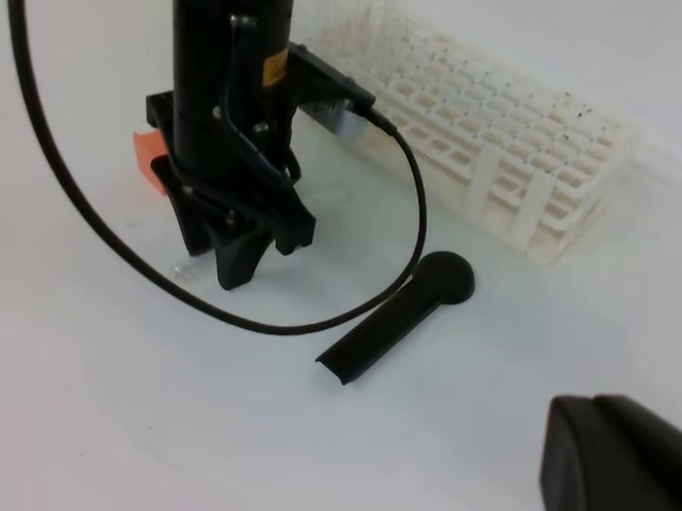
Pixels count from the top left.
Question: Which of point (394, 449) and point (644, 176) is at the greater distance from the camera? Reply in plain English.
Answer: Of the pair point (394, 449) and point (644, 176), the one farther out is point (644, 176).

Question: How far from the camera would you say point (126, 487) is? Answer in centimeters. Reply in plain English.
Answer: The estimated depth of point (126, 487) from the camera is 34.2 centimetres.

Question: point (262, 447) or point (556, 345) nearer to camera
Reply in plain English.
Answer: Between point (262, 447) and point (556, 345), the lens is nearest to point (262, 447).

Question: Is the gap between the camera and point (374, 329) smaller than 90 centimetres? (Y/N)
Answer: Y.

